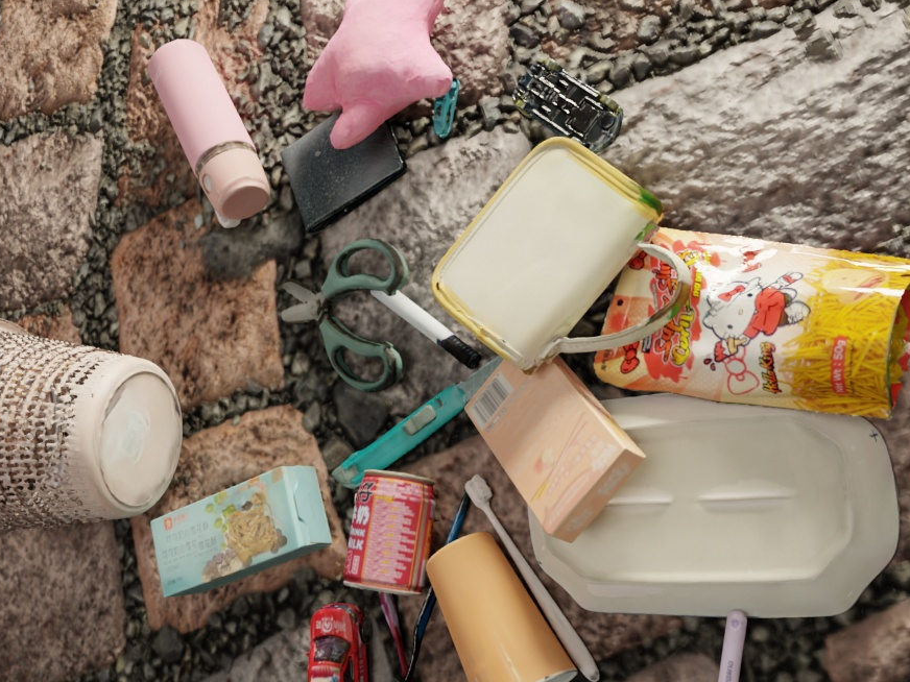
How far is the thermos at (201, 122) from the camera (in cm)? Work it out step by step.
Edges: (166, 43), (252, 216)
Actual size across the line of sight ≈ 19.7 cm
Size in the image = √((252 - 166)² + (216 - 43)²) = 193 px
Focal length ≈ 960 px
Distance from the camera = focal length × actual size / size in the image = 960 × 19.7 / 193 = 98.0 cm
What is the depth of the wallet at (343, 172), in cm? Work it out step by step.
Edges: (293, 196), (390, 129)
Actual size across the line of sight ≈ 11.1 cm
Size in the image = √((390 - 293)² + (196 - 129)²) = 118 px
Distance from the camera = focal length × actual size / size in the image = 960 × 11.1 / 118 = 90.3 cm
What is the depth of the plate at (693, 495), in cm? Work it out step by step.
Edges: (528, 518), (899, 532)
Actual size across the line of sight ≈ 26.3 cm
Size in the image = √((899 - 528)² + (532 - 518)²) = 371 px
Distance from the camera = focal length × actual size / size in the image = 960 × 26.3 / 371 = 68.1 cm
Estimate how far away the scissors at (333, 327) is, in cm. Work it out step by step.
Edges: (366, 238), (365, 391)
Actual size across the line of sight ≈ 13.9 cm
Size in the image = √((366 - 365)² + (391 - 238)²) = 153 px
Distance from the camera = focal length × actual size / size in the image = 960 × 13.9 / 153 = 87.2 cm
